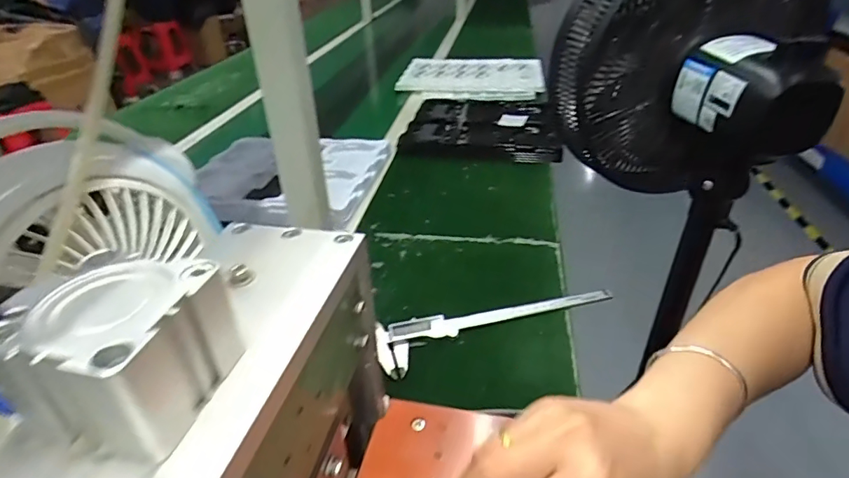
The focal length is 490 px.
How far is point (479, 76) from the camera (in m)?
1.304
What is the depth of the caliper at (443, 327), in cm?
54.9
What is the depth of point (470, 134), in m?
1.041
